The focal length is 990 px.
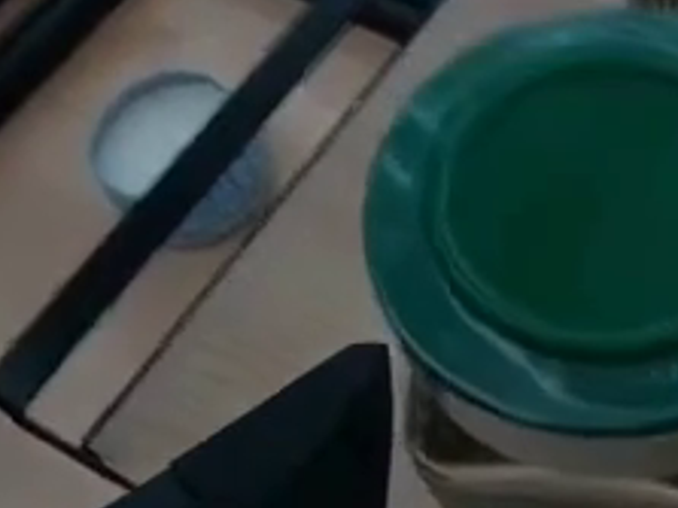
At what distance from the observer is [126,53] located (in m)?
0.460

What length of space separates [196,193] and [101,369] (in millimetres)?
213

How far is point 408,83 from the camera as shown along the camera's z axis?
0.752 ft

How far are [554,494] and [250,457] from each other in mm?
38

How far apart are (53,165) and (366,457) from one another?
1.223ft

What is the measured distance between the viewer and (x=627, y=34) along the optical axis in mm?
90

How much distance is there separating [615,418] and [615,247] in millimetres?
14

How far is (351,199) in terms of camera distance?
8.61 inches

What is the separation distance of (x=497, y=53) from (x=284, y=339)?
12.2 centimetres

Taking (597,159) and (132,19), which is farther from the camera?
(132,19)

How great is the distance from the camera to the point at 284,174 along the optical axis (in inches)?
16.10

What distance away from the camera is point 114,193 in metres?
0.383

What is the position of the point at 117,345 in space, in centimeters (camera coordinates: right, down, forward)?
(-8.1, 3.4, 39.1)

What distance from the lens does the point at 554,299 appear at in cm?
8.2

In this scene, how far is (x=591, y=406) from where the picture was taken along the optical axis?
0.263 ft

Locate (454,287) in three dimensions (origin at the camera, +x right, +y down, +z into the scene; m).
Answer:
(0.010, 0.003, 0.086)

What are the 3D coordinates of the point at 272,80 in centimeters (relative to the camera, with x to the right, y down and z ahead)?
(-1.2, -3.4, 19.7)

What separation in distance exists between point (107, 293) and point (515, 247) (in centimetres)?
11.5

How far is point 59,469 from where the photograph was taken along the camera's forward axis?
0.374 meters

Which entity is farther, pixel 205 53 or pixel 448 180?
pixel 205 53

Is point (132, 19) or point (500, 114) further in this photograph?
point (132, 19)
